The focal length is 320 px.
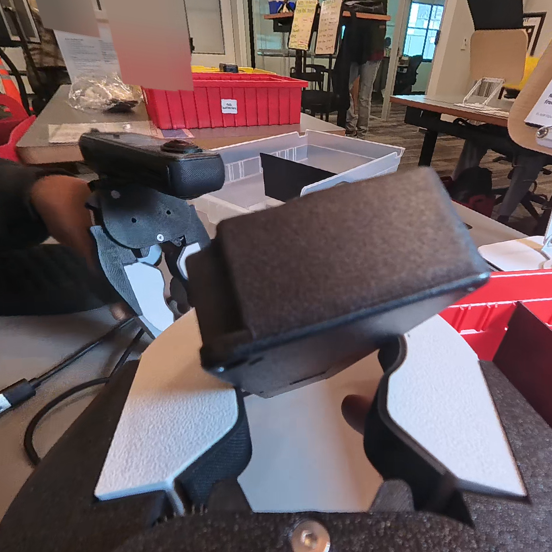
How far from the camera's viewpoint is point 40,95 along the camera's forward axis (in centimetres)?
278.4

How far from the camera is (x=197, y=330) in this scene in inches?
4.07

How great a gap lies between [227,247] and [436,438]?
57 mm

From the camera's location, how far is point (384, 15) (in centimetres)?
318.7

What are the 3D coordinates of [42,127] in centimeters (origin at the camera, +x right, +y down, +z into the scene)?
(-54.0, -33.9, 88.0)

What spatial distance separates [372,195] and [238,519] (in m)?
0.056

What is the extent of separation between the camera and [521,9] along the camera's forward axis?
1.517m

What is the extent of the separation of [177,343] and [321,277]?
2.61 inches

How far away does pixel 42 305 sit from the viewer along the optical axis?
362mm

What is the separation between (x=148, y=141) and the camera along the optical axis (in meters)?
0.250

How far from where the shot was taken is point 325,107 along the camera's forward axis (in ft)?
11.983

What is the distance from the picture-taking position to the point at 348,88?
3434 millimetres

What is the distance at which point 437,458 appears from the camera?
58mm

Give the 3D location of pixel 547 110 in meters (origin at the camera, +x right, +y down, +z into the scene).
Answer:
(0.328, -0.197, 0.381)

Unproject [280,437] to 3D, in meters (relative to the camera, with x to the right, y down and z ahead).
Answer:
(0.004, 0.123, 0.232)

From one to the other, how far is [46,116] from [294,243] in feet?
3.942
